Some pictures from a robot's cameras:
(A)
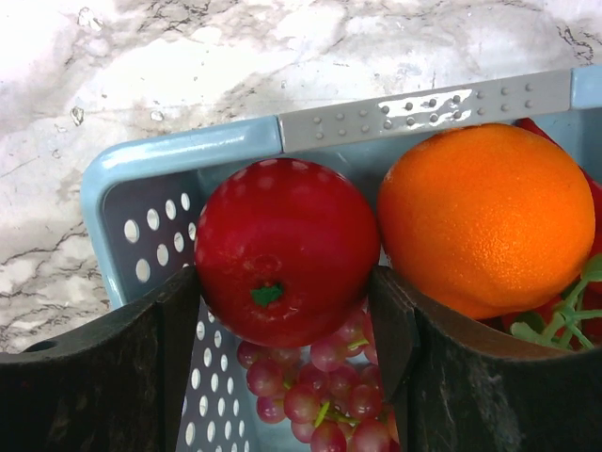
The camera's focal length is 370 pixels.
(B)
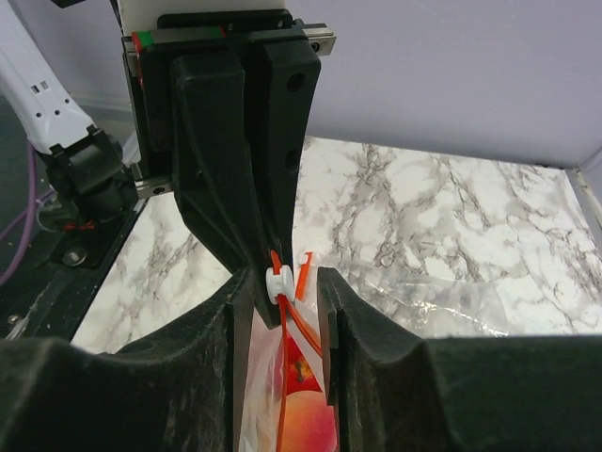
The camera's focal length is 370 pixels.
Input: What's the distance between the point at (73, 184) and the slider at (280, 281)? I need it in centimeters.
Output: 41.1
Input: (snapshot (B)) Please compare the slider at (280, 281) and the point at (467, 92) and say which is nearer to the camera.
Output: slider at (280, 281)
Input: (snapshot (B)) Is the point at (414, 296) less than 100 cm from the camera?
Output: Yes.
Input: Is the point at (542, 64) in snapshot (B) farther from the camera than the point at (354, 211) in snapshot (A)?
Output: Yes.
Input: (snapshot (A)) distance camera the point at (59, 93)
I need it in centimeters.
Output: 18.5
